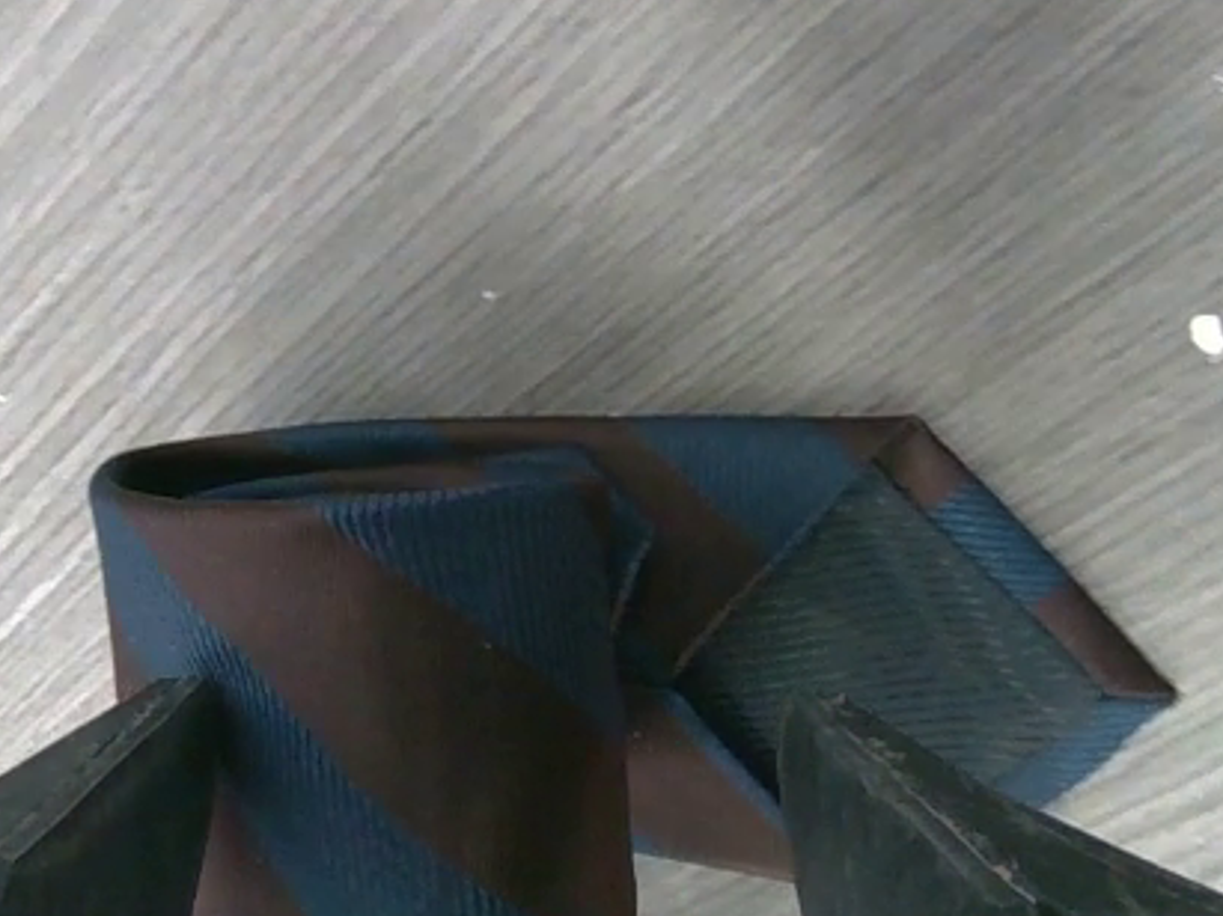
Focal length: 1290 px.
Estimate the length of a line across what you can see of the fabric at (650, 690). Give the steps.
True span ~ 11.5 cm
Opposite edges: (227, 750), (1111, 626)
Apparent span = sqrt((1111 - 227)**2 + (750 - 626)**2) = 893 px
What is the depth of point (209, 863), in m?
0.15
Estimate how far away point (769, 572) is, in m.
0.18
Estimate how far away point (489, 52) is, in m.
0.18
